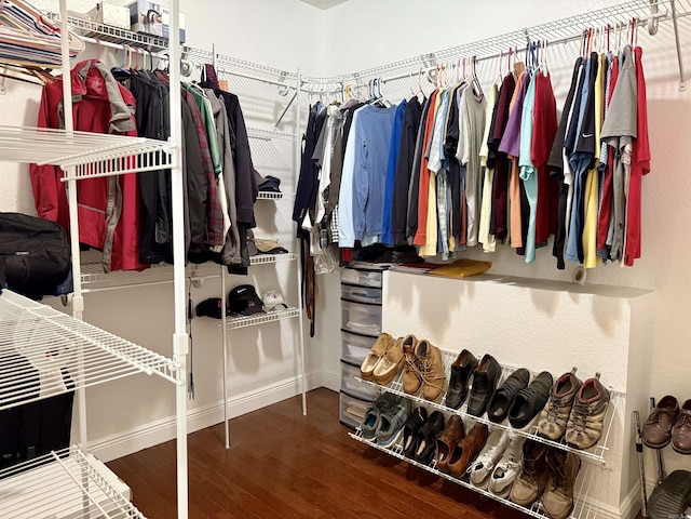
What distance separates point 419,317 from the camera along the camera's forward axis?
253 centimetres

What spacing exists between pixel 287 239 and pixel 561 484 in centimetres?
204

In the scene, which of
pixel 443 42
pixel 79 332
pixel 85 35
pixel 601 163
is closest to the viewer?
pixel 79 332

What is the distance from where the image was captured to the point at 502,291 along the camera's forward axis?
7.28ft

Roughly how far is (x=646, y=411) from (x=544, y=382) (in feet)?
1.58

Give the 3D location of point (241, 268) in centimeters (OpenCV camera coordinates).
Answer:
(-53, 5, 255)

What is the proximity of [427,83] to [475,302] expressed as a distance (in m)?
1.34

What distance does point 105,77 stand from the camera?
6.79 feet

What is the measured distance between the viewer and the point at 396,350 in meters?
2.46

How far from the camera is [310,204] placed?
283 centimetres

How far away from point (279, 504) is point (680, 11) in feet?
8.51

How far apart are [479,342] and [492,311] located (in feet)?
0.53

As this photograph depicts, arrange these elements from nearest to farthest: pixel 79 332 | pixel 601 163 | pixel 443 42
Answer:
pixel 79 332 → pixel 601 163 → pixel 443 42

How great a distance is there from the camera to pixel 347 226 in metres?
2.62

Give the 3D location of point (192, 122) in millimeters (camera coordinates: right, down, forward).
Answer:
(-681, -609, 2234)

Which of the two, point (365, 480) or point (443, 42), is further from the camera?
point (443, 42)

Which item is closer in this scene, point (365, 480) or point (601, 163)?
point (601, 163)

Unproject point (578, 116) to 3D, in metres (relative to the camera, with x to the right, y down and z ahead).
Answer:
(0.89, -0.55, 1.92)

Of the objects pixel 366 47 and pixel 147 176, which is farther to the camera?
pixel 366 47

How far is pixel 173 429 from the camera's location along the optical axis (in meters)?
2.75

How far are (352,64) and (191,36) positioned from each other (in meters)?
1.04

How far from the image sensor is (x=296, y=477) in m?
2.35

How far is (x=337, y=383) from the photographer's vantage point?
3438 millimetres
